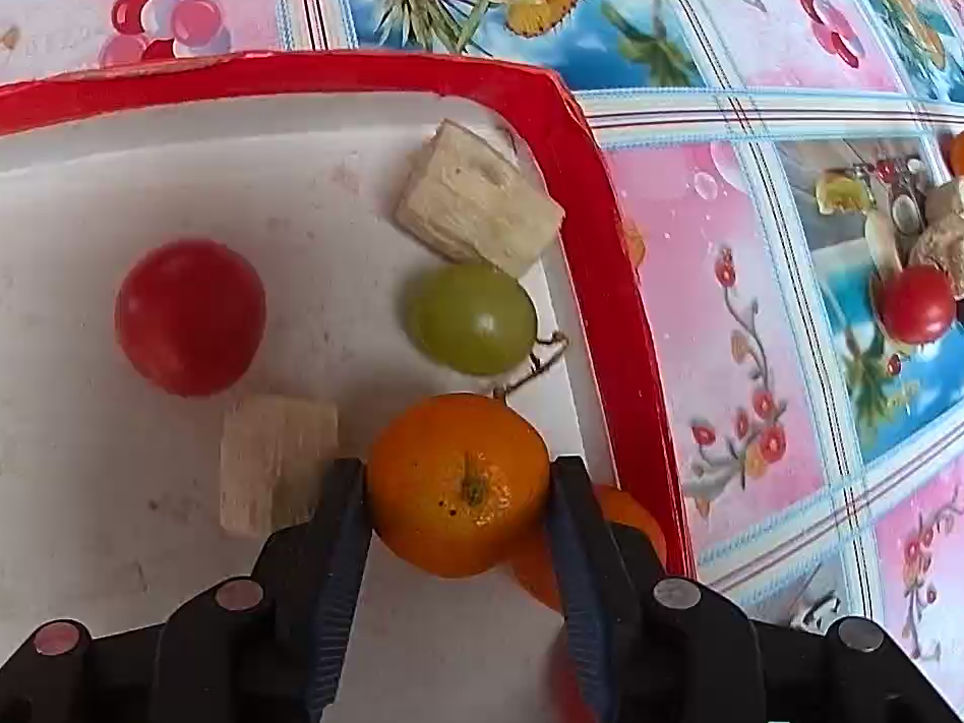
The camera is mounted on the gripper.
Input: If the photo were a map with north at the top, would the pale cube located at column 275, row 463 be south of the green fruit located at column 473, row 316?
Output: yes
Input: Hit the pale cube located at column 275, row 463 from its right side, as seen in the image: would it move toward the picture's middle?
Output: no
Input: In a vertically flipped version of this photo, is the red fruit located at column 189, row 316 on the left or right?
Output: left
